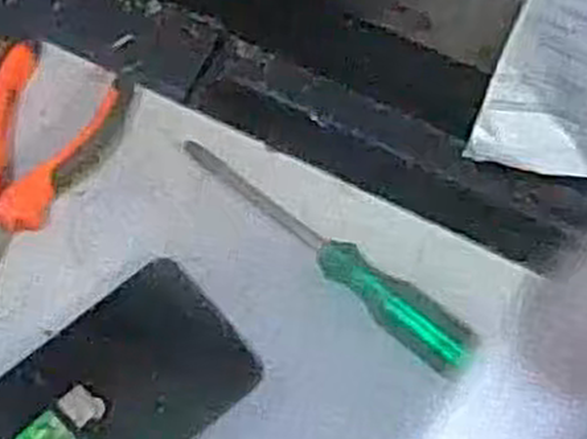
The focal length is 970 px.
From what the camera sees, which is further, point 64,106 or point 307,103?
point 307,103

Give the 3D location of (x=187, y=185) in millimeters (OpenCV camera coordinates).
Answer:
(-51, -16, 464)

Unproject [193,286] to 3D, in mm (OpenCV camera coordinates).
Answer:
(-46, 31, 443)

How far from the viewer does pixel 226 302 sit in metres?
0.444

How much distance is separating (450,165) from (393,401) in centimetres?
24.1

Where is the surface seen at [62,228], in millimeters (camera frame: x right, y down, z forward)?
(-110, 4, 456)

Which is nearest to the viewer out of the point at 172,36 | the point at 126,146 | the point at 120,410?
the point at 120,410

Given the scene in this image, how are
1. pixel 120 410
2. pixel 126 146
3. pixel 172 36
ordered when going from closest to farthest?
pixel 120 410, pixel 126 146, pixel 172 36

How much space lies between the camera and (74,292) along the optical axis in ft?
1.448

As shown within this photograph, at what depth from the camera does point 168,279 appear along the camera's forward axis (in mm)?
443

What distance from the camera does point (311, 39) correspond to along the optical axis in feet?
2.152

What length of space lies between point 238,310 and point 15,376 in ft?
0.346

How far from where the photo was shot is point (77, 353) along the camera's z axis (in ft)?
1.412

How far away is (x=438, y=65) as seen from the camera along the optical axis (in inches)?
25.10

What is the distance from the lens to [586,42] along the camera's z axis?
47.8 cm

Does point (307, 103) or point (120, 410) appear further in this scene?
point (307, 103)

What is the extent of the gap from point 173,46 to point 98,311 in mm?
264

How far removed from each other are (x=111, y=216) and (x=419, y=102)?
26.2 cm

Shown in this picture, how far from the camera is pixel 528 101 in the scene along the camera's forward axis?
51.9 centimetres

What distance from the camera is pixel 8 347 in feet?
1.415

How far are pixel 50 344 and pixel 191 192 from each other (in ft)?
0.320

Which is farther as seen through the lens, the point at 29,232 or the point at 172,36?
the point at 172,36

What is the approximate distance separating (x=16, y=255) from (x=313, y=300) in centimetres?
14.0
